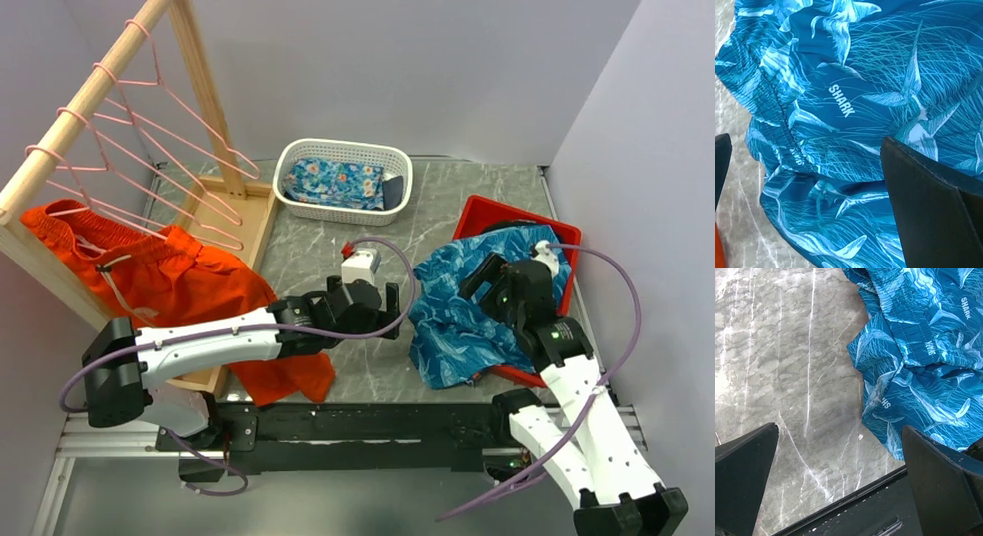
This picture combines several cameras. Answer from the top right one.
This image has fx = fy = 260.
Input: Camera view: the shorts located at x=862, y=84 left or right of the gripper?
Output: right
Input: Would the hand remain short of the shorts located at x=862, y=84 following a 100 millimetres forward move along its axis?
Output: no
